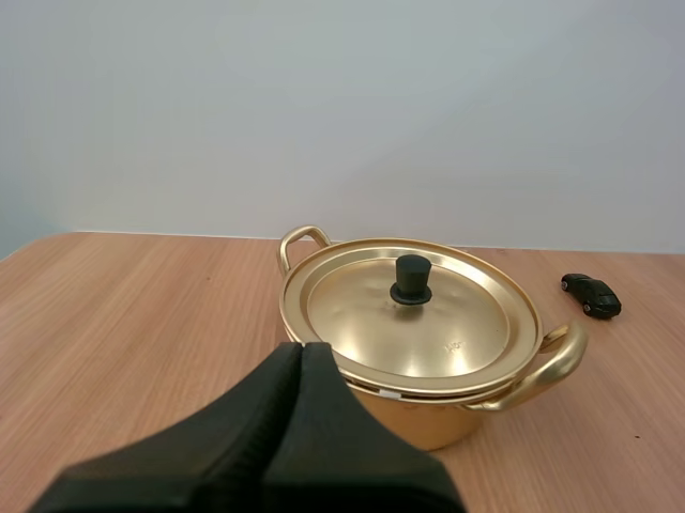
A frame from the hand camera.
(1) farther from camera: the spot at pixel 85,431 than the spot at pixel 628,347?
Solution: no
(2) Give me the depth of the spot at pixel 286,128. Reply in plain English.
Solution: The depth is 44.6 cm.
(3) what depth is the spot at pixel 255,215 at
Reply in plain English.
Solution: Depth: 49.6 cm.
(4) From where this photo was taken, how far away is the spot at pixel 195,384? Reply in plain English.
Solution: About 30.2 cm.
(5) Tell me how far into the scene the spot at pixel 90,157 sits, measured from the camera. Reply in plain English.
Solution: Roughly 46.2 cm.
